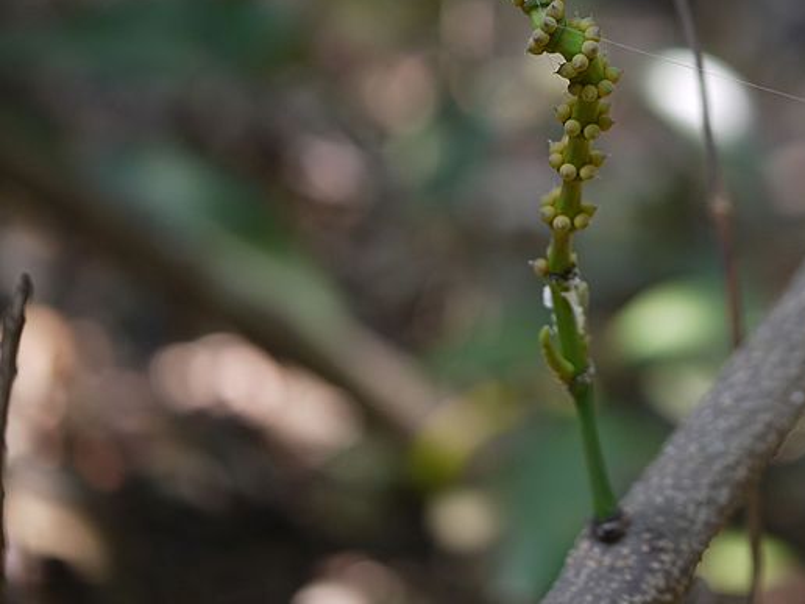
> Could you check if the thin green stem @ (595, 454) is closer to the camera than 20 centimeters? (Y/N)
N
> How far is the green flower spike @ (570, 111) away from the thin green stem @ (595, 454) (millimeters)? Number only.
49
